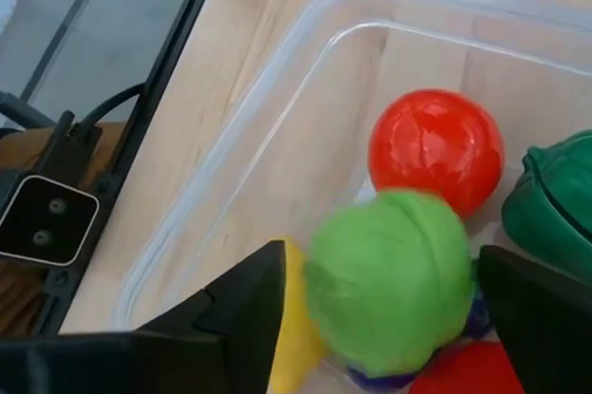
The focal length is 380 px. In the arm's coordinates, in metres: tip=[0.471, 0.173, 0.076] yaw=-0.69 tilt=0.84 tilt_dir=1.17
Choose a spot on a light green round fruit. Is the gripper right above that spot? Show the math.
Light green round fruit: pixel (382, 287)
Spot straight below the gripper: (381, 258)
Offset right in the picture ≈ 0.002 m
Offset up in the picture ≈ -0.010 m
Picture right, in the arm's axes = (cos(yaw), sin(yaw)) = (cos(-0.69), sin(-0.69)) = (0.771, -0.637)
Picture up, in the arm's axes = (-sin(yaw), cos(yaw)) = (0.637, 0.771)
Move = offset right · picture right + offset up · picture up = 0.002 · (0.771, -0.637) + (-0.010) · (0.637, 0.771) = (-0.005, -0.009) m
New position = tip + move = (0.471, 0.173) + (-0.005, -0.009) = (0.466, 0.164) m
Length of the move = √((-0.005)² + (-0.009)²) = 0.010 m
Lined up (within 0.02 m)? 0.010 < 0.02, so yes
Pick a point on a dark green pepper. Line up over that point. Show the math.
Dark green pepper: pixel (589, 210)
Spot straight below the gripper: (381, 258)
Offset right in the picture ≈ 0.062 m
Offset up in the picture ≈ 0.015 m
Picture right, in the arm's axes = (cos(yaw), sin(yaw)) = (cos(-0.69), sin(-0.69)) = (0.771, -0.637)
Picture up, in the arm's axes = (-sin(yaw), cos(yaw)) = (0.637, 0.771)
Move = offset right · picture right + offset up · picture up = 0.062 · (0.771, -0.637) + 0.015 · (0.637, 0.771) = (0.057, -0.028) m
New position = tip + move = (0.471, 0.173) + (0.057, -0.028) = (0.528, 0.145) m
Length of the move = √(0.057² + (-0.028)²) = 0.064 m
Lined up before the move (within 0.02 m)? 0.064 ≥ 0.02, so no
